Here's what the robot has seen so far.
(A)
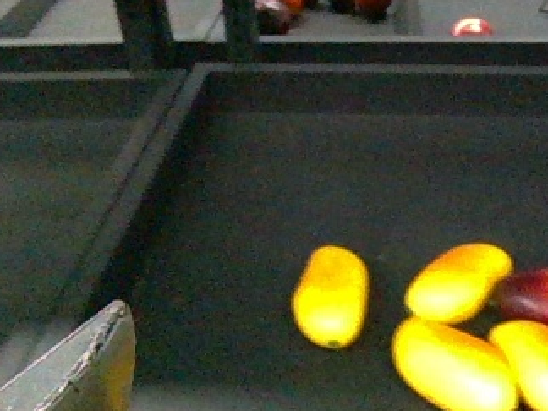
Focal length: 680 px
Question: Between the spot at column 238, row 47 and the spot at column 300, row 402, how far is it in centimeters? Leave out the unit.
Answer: 55.5

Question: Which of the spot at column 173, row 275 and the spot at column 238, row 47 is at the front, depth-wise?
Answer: spot at column 173, row 275

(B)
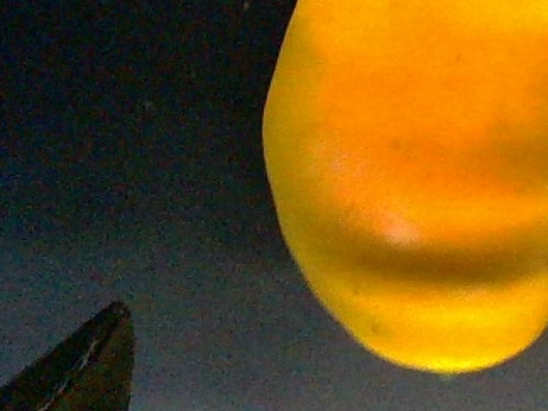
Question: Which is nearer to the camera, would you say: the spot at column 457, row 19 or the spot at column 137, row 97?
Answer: spot at column 457, row 19

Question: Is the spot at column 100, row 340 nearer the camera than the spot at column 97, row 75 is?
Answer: Yes.

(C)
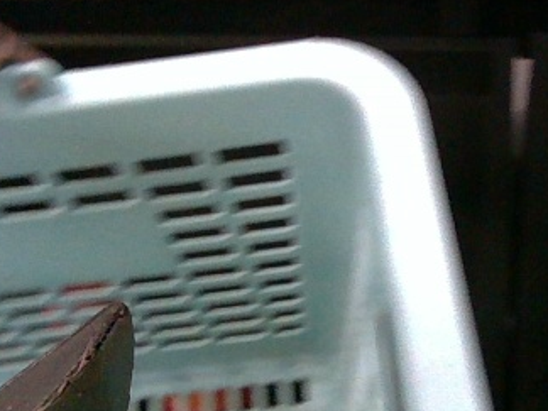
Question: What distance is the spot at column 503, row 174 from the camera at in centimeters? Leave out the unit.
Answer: 68.5

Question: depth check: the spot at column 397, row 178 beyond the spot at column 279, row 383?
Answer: No.

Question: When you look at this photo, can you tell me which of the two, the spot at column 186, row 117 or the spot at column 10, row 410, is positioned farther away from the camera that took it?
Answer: spot at column 186, row 117

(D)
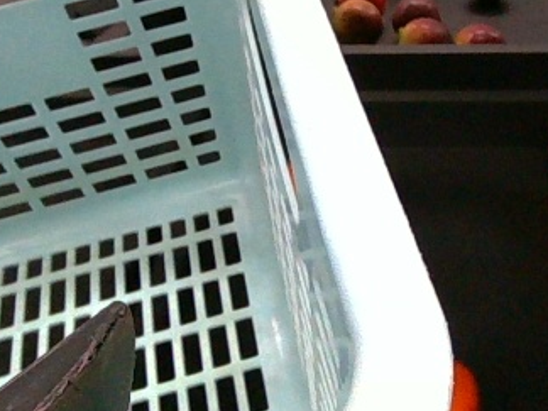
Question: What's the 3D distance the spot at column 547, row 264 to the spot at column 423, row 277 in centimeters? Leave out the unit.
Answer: 53.2

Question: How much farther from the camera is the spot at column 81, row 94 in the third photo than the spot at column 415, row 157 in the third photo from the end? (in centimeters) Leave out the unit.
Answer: 11.6

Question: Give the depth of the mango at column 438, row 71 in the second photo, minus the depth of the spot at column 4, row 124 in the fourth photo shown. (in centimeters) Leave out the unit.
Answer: -23.4

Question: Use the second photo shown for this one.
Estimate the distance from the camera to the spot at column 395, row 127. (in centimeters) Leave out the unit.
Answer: 10.7

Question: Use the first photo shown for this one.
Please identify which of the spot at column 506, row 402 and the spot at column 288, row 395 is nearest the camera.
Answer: spot at column 506, row 402

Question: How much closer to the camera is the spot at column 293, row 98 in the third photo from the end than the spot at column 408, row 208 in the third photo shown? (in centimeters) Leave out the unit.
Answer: 7.4

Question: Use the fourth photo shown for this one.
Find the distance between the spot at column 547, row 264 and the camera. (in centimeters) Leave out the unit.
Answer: 61.2

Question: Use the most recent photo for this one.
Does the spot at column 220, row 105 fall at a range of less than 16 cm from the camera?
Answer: No.

